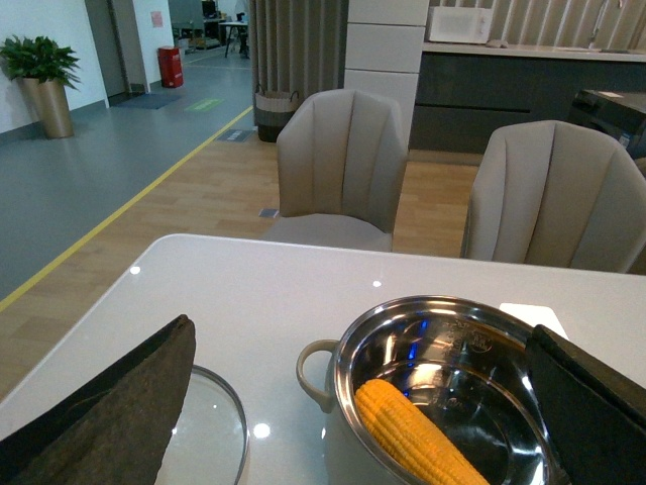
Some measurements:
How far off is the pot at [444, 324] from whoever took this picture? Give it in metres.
About 0.448m.
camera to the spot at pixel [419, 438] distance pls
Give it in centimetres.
About 33.7cm.
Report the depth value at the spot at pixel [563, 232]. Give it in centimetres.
About 113.0cm.
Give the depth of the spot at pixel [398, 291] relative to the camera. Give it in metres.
About 0.723m.
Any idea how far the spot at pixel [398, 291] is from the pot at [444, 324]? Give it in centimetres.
About 27.5cm.
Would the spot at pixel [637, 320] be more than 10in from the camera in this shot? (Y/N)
Y.
